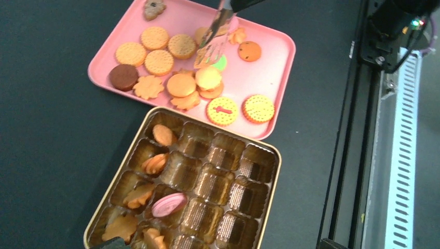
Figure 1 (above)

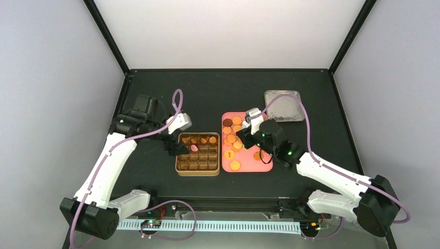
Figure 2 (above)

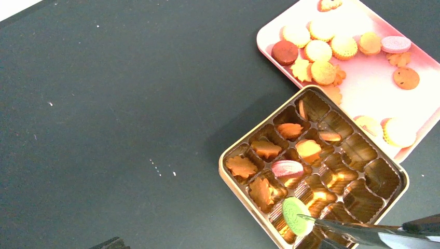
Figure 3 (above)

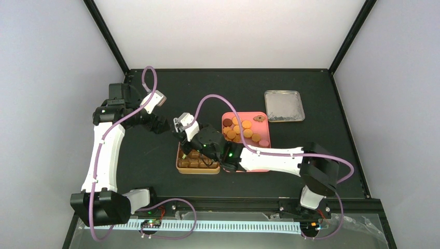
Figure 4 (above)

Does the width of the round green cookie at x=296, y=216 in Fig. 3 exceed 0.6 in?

Yes

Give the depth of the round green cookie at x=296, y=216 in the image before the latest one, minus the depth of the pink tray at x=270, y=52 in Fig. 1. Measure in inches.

-5.9

